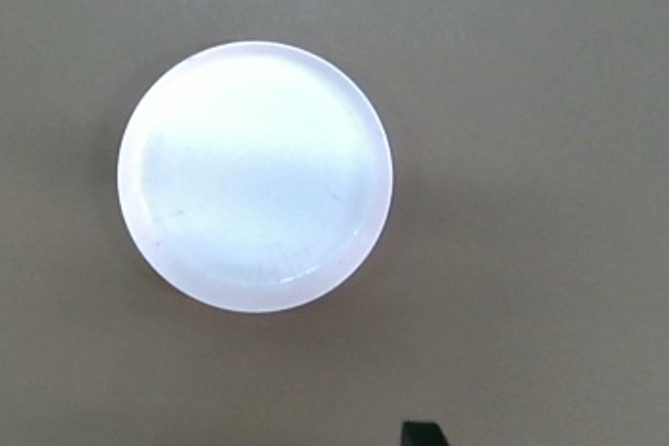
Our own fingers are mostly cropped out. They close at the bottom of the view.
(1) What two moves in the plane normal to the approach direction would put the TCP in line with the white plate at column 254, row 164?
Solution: That's 2.4 centimetres to the right and 2.5 centimetres up.
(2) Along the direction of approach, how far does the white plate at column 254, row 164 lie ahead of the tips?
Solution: Something like 34.7 centimetres.
